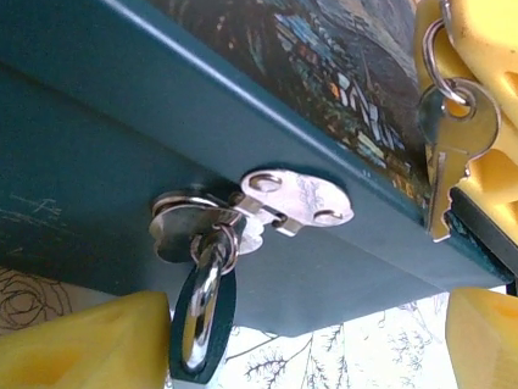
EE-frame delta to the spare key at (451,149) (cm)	right by 3, up by 3 and forward by 1
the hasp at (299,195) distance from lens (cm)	7
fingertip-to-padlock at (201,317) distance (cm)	2
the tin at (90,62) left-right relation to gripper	left
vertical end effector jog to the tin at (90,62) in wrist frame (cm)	up by 6
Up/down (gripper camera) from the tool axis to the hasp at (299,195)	up
